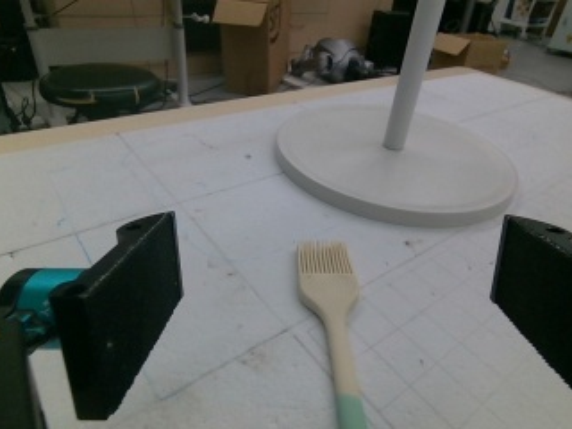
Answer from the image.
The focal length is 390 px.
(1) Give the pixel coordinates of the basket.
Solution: Not in frame.
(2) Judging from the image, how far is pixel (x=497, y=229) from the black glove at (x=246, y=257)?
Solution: Not in view.
(3) Distance of pixel (x=540, y=159) from the lens?
Solution: Approx. 382 mm.
